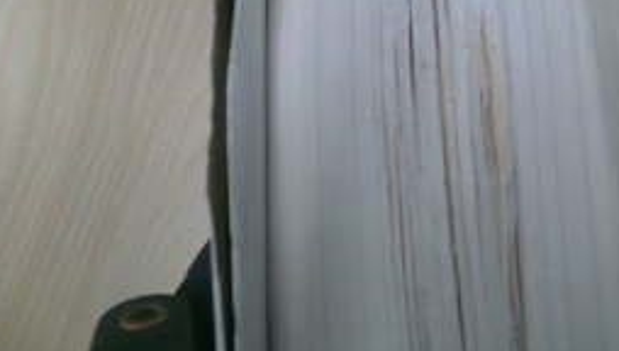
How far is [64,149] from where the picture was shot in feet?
0.925

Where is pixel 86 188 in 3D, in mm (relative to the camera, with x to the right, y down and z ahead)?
(-110, 7, 276)

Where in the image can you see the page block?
(464, 186)

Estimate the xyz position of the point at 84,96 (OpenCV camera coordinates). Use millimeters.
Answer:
(-115, -41, 287)

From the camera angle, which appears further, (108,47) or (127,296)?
(108,47)

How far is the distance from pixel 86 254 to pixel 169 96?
0.289ft

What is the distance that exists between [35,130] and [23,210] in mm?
42

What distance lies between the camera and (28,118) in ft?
0.944

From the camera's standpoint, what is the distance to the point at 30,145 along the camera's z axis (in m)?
0.284

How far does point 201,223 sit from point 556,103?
222 mm

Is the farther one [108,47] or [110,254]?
[108,47]

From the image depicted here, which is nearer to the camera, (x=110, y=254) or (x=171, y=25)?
(x=110, y=254)

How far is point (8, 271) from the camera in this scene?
0.888ft

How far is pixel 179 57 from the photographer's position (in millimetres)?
287

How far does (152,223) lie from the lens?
0.269 metres

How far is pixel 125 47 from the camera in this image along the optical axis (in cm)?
29.1

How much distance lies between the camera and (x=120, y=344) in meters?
0.071

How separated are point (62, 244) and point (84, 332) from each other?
4.4 centimetres
